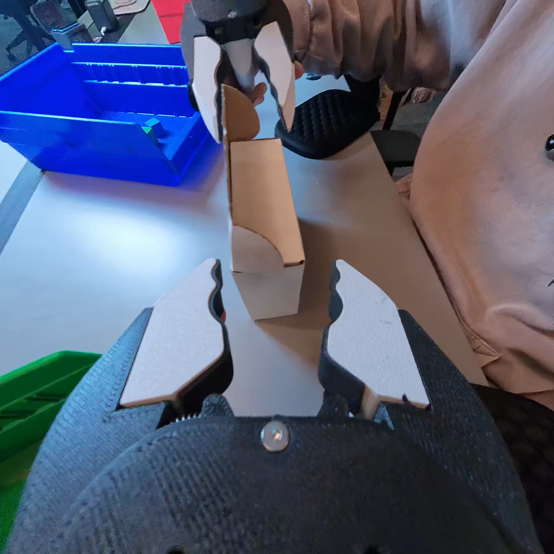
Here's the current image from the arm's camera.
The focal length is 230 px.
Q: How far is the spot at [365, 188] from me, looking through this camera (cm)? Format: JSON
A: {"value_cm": 34.0}
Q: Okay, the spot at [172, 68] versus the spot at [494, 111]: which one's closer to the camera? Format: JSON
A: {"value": "spot at [494, 111]"}
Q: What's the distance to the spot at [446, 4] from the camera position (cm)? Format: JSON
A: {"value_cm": 29.0}
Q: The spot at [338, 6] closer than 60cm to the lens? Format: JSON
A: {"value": true}
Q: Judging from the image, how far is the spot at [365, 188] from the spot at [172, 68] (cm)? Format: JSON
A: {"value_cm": 37.9}
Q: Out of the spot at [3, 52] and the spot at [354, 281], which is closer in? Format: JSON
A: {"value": "spot at [354, 281]"}
